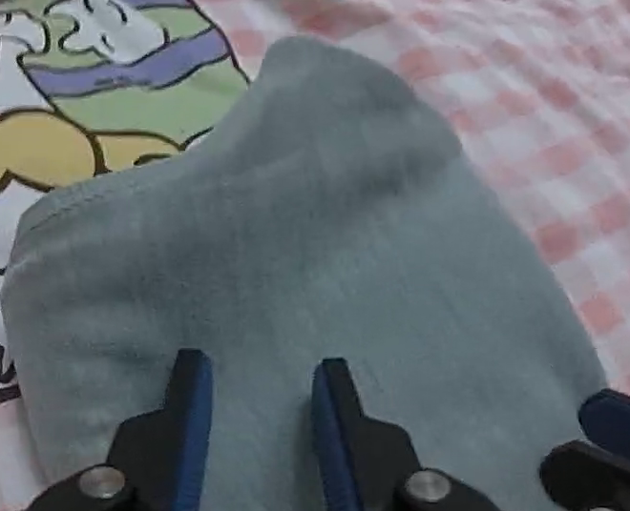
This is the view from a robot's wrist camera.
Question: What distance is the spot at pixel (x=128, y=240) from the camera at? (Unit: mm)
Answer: It's 117 millimetres away.

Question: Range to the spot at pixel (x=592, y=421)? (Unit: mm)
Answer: Approximately 161 millimetres.

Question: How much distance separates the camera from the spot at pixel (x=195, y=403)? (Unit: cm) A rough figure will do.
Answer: 10 centimetres or so.

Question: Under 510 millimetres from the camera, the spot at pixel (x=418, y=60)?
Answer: Yes

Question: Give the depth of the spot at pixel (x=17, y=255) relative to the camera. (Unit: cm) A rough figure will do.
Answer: Close to 11 centimetres.

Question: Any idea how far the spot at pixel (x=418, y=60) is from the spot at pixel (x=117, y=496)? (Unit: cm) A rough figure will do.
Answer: 24 centimetres or so.

